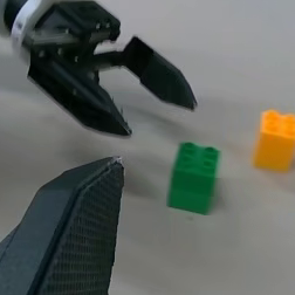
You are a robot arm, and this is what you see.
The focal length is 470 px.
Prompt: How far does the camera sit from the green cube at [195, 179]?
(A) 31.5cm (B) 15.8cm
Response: (A) 31.5cm

